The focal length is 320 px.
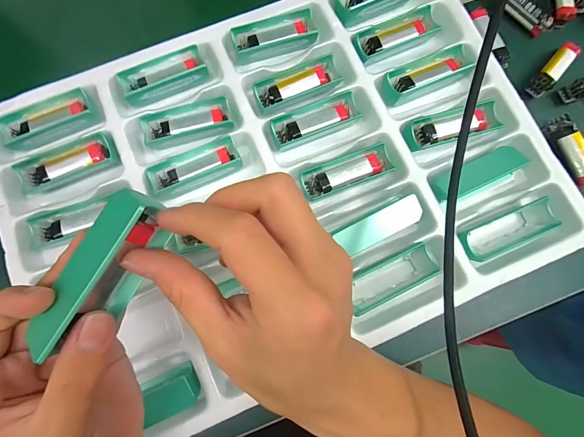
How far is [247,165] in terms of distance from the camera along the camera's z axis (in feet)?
0.970

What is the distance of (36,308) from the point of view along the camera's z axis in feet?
0.436

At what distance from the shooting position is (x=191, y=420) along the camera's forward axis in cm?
24.1

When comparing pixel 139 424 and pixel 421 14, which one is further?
pixel 421 14

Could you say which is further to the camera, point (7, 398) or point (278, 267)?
point (7, 398)

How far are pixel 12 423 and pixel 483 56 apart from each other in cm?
30.8

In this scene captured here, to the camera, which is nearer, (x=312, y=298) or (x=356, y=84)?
(x=312, y=298)

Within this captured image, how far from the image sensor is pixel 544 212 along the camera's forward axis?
284mm

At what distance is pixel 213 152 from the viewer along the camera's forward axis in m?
0.278

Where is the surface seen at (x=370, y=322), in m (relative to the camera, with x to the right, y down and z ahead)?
(0.063, 0.085, 0.269)

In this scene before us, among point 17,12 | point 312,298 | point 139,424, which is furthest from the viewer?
point 17,12

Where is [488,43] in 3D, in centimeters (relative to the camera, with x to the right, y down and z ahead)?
(11.5, -10.3, 18.8)

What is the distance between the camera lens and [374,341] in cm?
25.4

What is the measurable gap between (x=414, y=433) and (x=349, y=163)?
195 millimetres

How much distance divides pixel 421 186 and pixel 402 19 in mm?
165

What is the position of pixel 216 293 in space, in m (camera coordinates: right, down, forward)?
(-0.034, 0.034, 0.145)

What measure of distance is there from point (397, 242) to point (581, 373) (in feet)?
2.297

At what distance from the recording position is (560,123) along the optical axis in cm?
30.6

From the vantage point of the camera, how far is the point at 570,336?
625 millimetres

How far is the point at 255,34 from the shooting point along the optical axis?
11.60 inches

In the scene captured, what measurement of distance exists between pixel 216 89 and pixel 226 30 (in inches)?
2.32

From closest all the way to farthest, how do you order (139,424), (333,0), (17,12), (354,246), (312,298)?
(312,298)
(139,424)
(354,246)
(333,0)
(17,12)

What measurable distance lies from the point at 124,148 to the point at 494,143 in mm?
327
